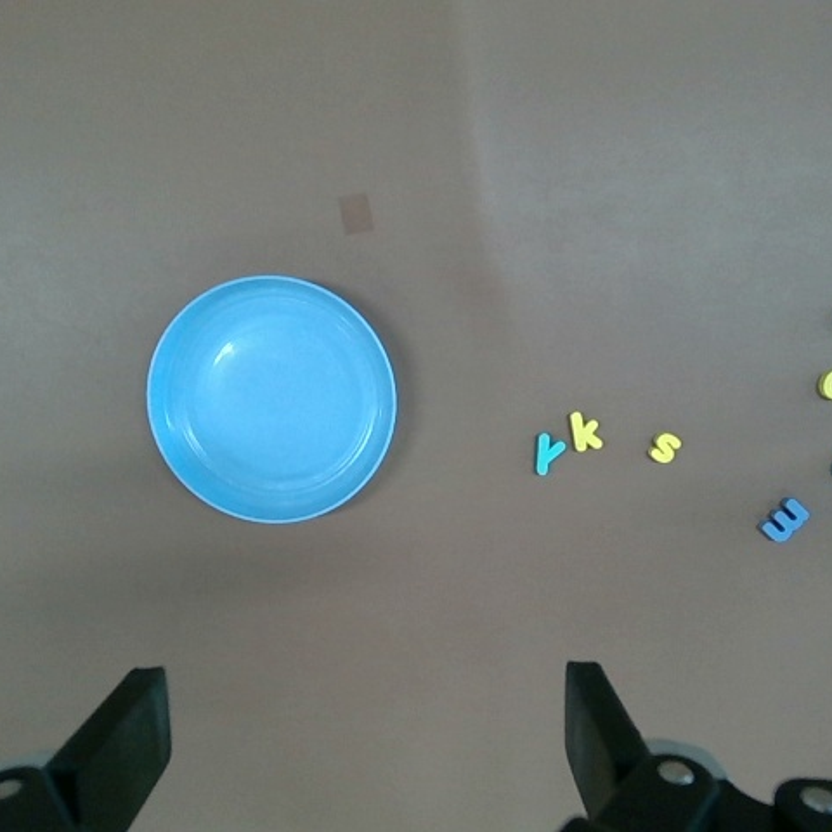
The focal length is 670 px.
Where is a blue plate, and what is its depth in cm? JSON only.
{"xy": [271, 397], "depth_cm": 55.3}
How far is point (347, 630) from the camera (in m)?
0.59
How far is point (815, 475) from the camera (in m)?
0.57
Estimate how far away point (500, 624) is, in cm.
58.6
